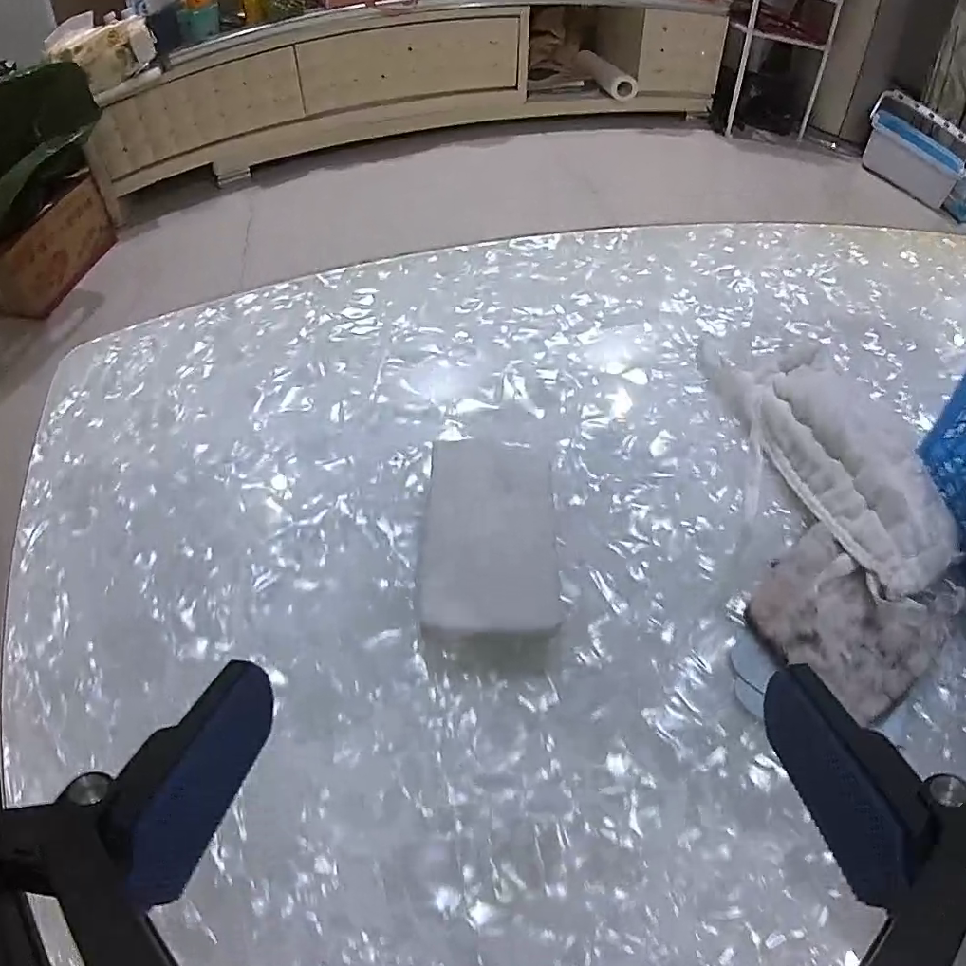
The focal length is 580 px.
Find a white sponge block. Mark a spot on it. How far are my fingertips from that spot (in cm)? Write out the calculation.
Where the fingertips would meet: at (512, 645), depth: about 13.1 cm
White sponge block: at (492, 547), depth: about 25.3 cm
Ahead = object depth - fingertip depth = 25.3 - 13.1 = 12.2 cm
Right of the fingertips: about -0.9 cm
Down from the fingertips: about -1.1 cm
Distance = sqrt(ahead^2 + right^2 + down^2) = sqrt(12.2^2 + (-0.9)^2 + (-1.1)^2) = 12.3 cm
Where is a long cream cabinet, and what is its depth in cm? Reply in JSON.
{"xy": [392, 77], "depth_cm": 113.9}
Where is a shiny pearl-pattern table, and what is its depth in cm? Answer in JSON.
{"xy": [411, 855], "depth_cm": 20.3}
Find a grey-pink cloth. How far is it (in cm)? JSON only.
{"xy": [847, 627], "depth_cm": 23.9}
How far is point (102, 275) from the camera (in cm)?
107.5
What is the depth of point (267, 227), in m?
1.129
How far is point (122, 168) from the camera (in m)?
1.058
